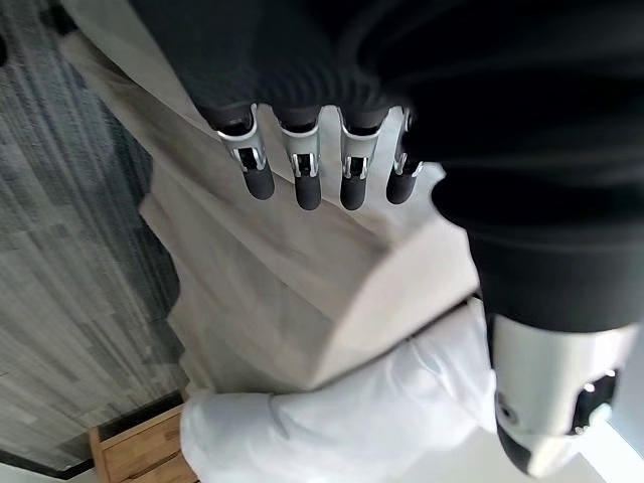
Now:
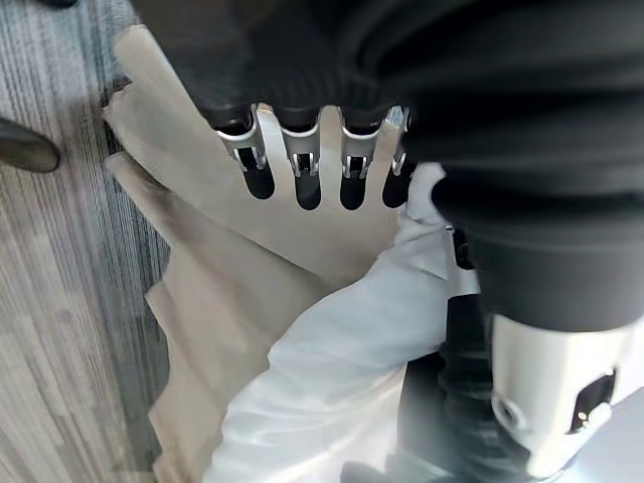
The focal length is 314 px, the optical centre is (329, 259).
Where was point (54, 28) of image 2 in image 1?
out of view
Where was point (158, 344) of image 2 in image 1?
[162, 256]
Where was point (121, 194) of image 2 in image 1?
[86, 91]
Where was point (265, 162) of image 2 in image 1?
on the gripper
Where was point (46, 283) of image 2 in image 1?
[31, 197]
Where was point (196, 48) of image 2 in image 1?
on the gripper
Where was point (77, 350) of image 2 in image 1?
[84, 264]
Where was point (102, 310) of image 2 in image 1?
[97, 224]
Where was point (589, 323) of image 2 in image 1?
on the gripper
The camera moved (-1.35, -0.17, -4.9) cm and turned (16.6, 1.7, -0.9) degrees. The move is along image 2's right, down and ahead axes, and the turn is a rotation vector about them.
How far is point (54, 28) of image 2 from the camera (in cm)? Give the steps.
In image 1: out of view, so can't triangulate
Depth ~ 48.8 cm
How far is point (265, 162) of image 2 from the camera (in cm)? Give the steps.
In image 1: it moves with the camera, so can't triangulate
Depth ~ 14.6 cm
